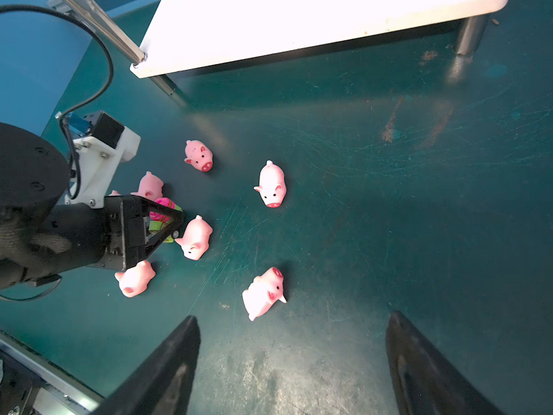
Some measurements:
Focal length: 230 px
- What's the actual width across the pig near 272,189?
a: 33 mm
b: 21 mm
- a
